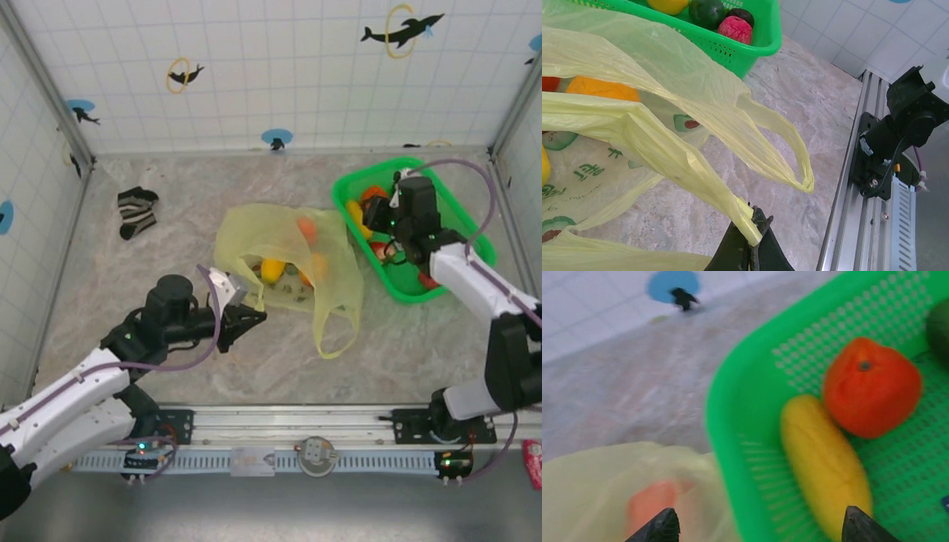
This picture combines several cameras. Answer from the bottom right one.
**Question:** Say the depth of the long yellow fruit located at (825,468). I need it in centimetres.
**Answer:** 21.8

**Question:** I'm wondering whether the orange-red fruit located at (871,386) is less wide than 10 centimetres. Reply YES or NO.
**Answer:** YES.

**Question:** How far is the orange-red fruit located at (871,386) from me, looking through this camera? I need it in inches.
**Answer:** 8.4

